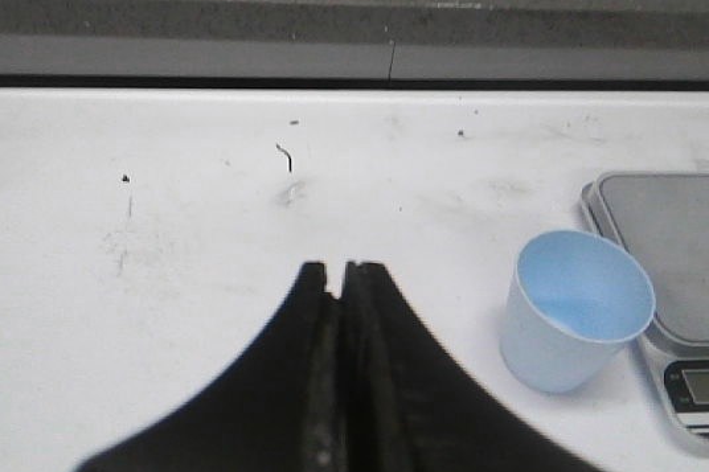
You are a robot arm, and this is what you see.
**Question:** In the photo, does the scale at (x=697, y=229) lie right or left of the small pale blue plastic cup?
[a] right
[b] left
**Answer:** [a] right

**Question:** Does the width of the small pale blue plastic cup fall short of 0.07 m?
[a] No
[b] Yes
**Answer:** [a] No

